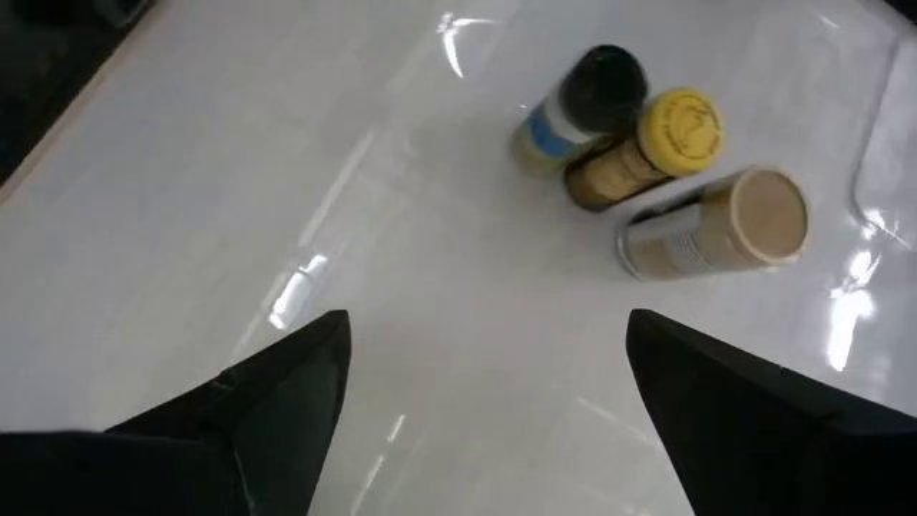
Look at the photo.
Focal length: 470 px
Question: Would a sideways shift to the camera's left take the gripper away from or toward the black-lidded jar located at [588, 112]?
Answer: Away from

Question: To stop the tan-lidded jar located at [737, 227] from being pushed sideways into the black-lidded jar located at [588, 112], which side of the tan-lidded jar located at [737, 227] should a stopper go on, right or left, as the camera sees it?
Answer: Left

Question: If the photo were read like a map with north at the top, which of the black-lidded jar located at [588, 112] or the tan-lidded jar located at [737, 227] would be further south?
Answer: The tan-lidded jar

Question: If this photo were placed immediately to the left of another photo, would the tan-lidded jar located at [737, 227] be closer to the join than to this photo's outer edge?
Answer: Yes

